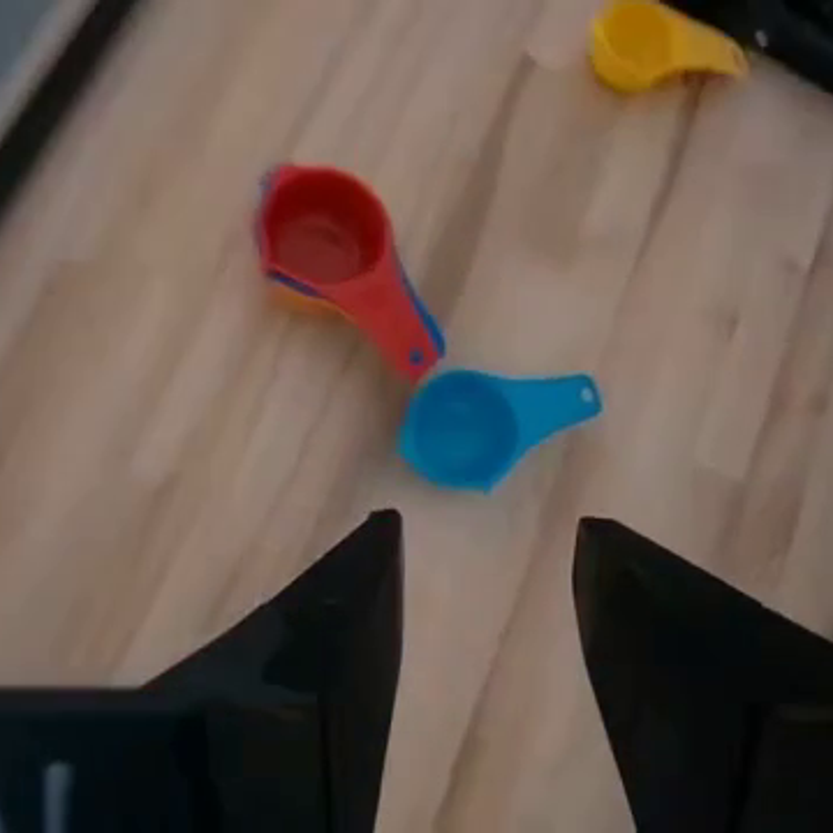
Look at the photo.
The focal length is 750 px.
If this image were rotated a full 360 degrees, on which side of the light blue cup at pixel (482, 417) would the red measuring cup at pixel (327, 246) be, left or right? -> Left.
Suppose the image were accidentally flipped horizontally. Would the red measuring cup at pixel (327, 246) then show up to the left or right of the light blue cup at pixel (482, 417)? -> Right.
